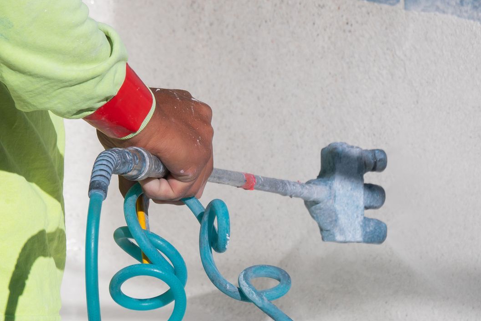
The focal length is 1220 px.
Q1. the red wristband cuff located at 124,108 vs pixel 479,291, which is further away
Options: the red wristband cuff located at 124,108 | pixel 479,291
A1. pixel 479,291

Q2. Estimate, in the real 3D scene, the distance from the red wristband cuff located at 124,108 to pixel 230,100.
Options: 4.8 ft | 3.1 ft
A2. 3.1 ft

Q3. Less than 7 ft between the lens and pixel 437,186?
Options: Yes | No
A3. Yes

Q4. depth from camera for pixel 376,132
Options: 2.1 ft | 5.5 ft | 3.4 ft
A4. 5.5 ft

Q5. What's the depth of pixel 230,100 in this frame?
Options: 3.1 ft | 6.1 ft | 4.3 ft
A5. 6.1 ft

